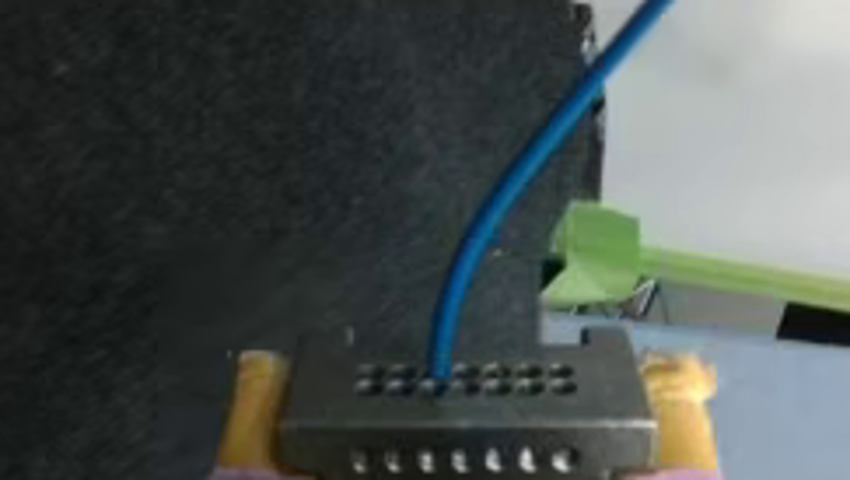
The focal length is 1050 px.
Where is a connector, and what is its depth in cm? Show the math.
Pixel: (466, 404)
Opposite edges: (281, 416), (652, 421)
Apparent size = √((652 − 281)² + (421 − 416)²) = 371 px
Physical size ≈ 3.9 cm
Depth = focal length × physical size ÷ apparent size = 1050 × 3.9 ÷ 371 = 11.0 cm
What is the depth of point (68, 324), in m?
0.360
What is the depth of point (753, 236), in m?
0.599
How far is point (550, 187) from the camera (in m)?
0.587
